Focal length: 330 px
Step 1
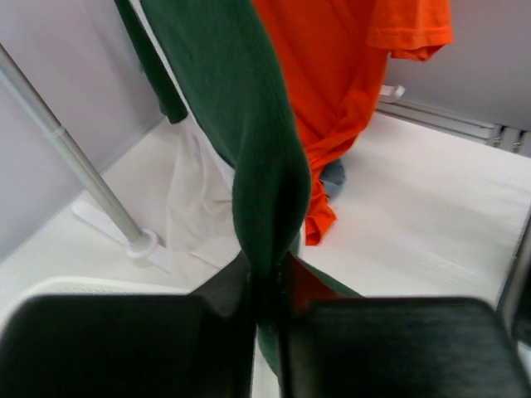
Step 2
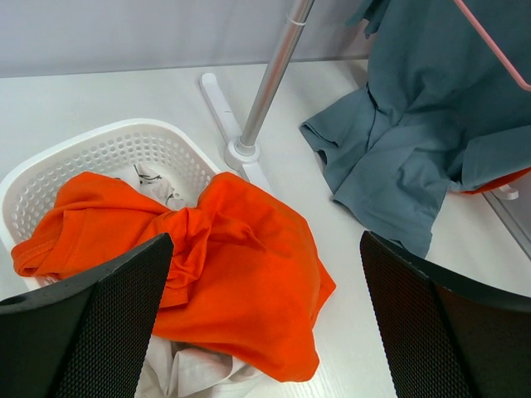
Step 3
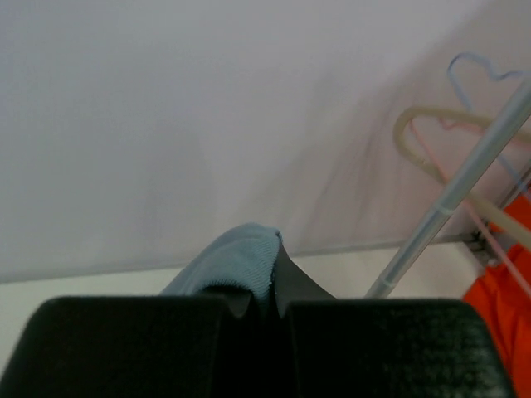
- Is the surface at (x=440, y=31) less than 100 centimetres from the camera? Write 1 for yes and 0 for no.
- 1
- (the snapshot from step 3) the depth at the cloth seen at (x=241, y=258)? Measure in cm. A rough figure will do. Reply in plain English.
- Somewhere near 10 centimetres.
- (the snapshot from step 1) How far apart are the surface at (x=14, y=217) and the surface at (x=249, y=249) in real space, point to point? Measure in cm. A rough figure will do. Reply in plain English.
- I'd say 66 centimetres.
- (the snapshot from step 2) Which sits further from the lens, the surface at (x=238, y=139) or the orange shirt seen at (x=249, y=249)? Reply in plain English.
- Looks like the surface at (x=238, y=139).
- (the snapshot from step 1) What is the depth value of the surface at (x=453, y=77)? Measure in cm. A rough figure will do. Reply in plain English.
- Maybe 59 centimetres.
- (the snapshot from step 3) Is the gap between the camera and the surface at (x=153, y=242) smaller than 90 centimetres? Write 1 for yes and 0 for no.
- 1
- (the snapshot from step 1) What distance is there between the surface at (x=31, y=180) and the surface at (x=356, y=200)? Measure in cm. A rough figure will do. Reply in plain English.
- roughly 58 centimetres
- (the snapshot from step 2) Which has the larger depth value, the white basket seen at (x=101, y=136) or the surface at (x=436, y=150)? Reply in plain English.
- The farther one is the surface at (x=436, y=150).
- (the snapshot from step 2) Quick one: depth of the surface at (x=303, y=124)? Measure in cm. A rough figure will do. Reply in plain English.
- The depth is 62 centimetres.
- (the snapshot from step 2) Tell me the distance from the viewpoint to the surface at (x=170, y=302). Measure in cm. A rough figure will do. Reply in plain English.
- 33 centimetres, roughly.
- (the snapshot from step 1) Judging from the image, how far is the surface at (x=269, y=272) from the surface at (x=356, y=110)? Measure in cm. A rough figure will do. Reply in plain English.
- Estimated: 38 centimetres.
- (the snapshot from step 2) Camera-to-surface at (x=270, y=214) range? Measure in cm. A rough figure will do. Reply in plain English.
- The surface at (x=270, y=214) sits about 39 centimetres away.
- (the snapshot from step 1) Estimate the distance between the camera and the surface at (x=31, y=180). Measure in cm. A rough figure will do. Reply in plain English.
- Roughly 58 centimetres.
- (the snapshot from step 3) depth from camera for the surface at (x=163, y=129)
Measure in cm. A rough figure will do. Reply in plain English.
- Estimated at 48 centimetres.
